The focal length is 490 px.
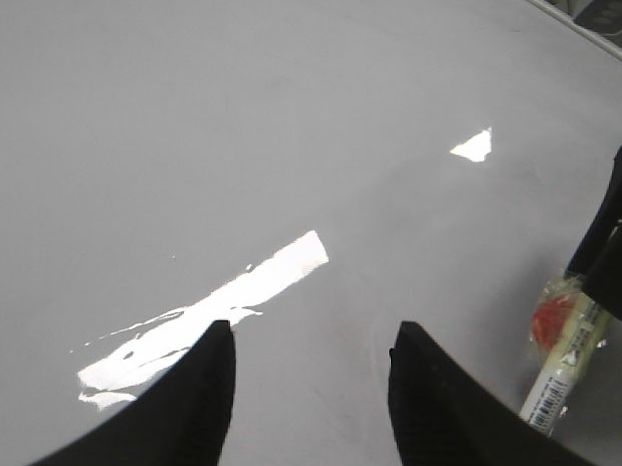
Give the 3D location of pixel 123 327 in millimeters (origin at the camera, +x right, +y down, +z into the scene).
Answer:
(-92, 46, 246)

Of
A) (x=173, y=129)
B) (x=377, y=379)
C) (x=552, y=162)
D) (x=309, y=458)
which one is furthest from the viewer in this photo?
(x=552, y=162)

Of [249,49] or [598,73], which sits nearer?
[249,49]

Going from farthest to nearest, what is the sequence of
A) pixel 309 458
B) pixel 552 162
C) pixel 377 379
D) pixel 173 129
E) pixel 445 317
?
pixel 552 162 > pixel 173 129 > pixel 445 317 > pixel 377 379 > pixel 309 458

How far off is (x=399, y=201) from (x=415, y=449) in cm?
23.9

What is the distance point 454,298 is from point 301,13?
28.8 cm

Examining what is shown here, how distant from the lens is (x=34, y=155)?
290 millimetres

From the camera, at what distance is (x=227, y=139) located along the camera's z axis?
1.067ft

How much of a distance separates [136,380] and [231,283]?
66 millimetres

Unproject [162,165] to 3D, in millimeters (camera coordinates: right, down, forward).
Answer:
(-91, -42, 303)

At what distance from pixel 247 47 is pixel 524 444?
0.37m

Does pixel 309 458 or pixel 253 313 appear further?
pixel 253 313

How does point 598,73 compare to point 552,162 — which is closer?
point 552,162

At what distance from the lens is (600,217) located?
242 millimetres

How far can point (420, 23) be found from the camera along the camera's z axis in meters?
0.46

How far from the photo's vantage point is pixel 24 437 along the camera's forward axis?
0.21m

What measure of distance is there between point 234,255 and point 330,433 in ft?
0.34

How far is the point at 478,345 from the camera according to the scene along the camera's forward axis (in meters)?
0.27

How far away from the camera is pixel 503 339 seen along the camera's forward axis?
0.28 meters

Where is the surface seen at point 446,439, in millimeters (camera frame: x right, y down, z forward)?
(21, 32, 79)

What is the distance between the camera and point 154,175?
298mm

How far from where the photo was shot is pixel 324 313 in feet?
0.88

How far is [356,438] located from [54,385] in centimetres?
13.9
